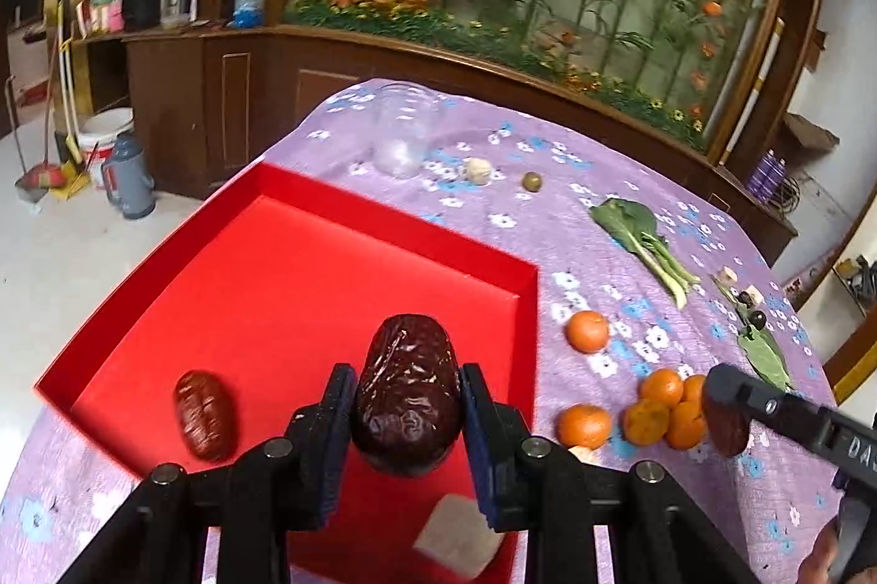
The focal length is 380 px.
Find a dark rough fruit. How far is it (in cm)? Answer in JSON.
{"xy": [406, 426], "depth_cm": 9.3}
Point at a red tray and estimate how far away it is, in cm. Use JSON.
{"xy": [278, 283], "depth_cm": 24.2}
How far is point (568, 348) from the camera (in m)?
0.267
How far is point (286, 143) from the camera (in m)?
0.398
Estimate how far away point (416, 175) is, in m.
0.401
